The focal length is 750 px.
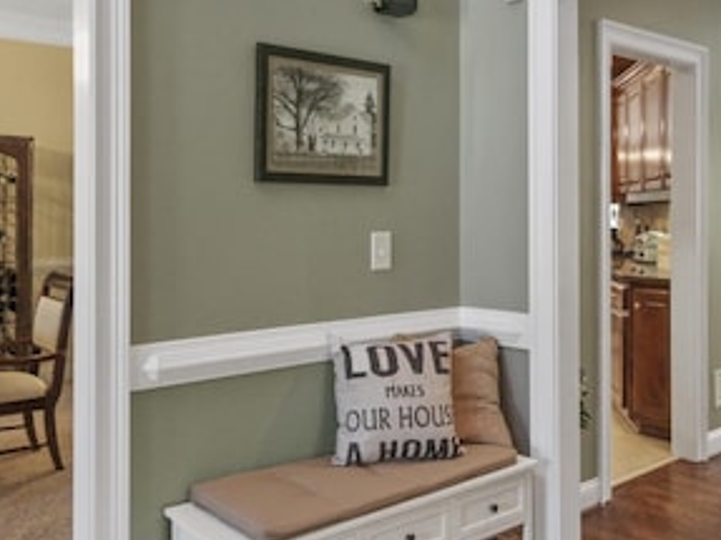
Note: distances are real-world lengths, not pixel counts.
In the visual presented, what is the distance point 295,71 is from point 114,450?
1259 mm

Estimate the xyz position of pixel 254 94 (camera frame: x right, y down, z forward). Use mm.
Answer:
(-327, -551, 2307)

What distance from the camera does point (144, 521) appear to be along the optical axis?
2158 mm

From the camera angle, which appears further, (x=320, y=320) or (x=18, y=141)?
(x=18, y=141)

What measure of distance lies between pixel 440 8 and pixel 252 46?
33.6 inches

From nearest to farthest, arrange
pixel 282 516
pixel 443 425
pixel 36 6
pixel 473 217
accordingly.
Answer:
1. pixel 282 516
2. pixel 443 425
3. pixel 473 217
4. pixel 36 6

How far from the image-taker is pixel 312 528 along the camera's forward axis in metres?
1.99

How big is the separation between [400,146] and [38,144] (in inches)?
163

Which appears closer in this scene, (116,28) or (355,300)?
(116,28)

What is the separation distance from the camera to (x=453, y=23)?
2.82m

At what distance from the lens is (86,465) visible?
2.06m

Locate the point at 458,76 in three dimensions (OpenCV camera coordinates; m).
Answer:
(0.38, -0.75, 2.85)

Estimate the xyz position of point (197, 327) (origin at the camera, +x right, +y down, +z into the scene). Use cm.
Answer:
(-48, 17, 224)

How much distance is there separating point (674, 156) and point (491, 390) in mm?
2215

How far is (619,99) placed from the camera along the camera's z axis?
526cm

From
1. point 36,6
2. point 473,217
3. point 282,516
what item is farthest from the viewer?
point 36,6

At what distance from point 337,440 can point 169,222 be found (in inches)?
34.6

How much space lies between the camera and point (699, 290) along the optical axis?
404 centimetres

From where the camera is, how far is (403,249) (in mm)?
2737

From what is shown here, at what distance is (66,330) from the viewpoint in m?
3.91

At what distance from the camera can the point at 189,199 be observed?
2.20 metres

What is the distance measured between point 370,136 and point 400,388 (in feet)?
2.85

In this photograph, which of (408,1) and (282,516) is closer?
(282,516)
